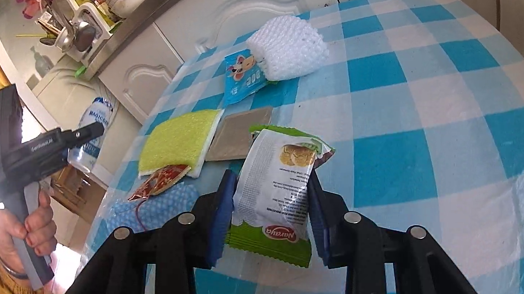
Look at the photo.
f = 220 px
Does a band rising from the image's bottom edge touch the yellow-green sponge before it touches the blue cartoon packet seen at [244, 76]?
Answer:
yes
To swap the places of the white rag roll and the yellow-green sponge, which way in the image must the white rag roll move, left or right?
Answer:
left
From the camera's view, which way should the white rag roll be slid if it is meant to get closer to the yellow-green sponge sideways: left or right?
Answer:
left
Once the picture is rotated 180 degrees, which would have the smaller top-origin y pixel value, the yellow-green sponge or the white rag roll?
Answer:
the yellow-green sponge
